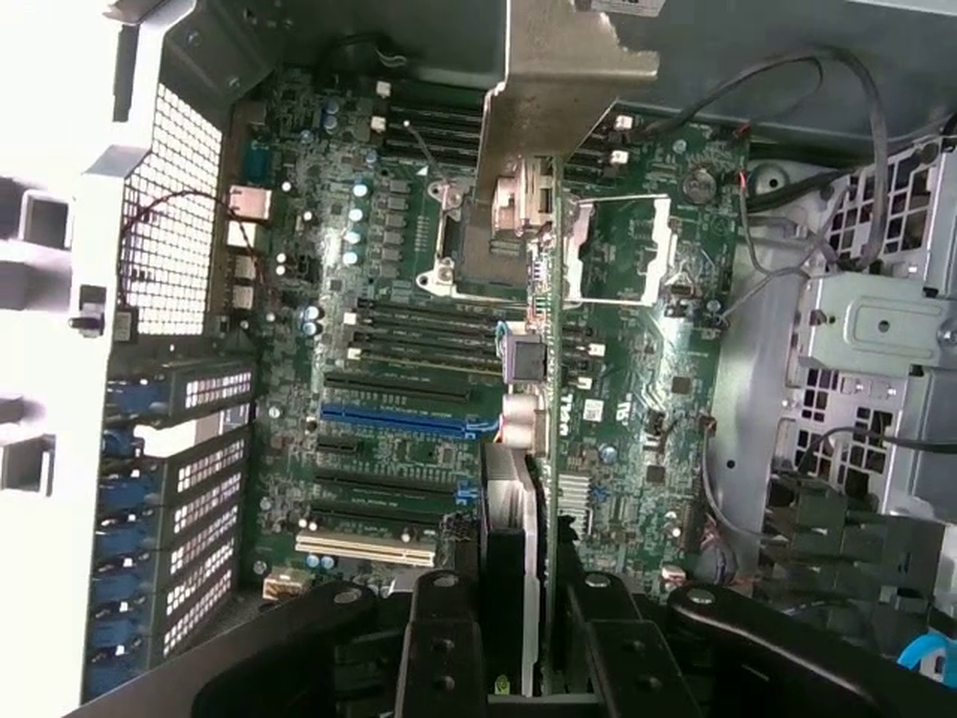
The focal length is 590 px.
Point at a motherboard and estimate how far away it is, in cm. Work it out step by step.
Pixel: (383, 322)
Endpoints: (242, 326), (712, 381)
Apparent span = √((712 − 242)² + (381 − 326)²) = 473 px
Actual span ≈ 29.5 cm
Depth = focal length × actual span / apparent span = 590 × 29.5 / 473 = 36.8 cm
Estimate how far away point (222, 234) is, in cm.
33.4
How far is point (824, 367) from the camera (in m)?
0.301
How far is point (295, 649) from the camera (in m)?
0.087
